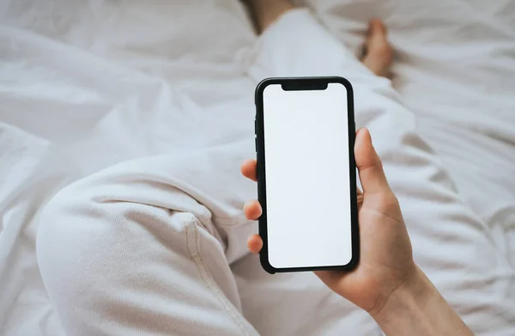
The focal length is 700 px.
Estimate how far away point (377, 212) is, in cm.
52.6
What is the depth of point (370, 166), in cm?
52.0
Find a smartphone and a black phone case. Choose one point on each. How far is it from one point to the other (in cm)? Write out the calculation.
Smartphone: pixel (306, 174), depth ≈ 53.9 cm
Black phone case: pixel (262, 164), depth ≈ 53.2 cm
Difference across the image ≈ 3.6 cm
Depth difference = 53.9 − 53.2 = 0.7 cm
Total distance = √(difference across the image² + depth difference²) = √(3.6² + 0.7²) = 3.7 cm
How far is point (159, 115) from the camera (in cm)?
64.3
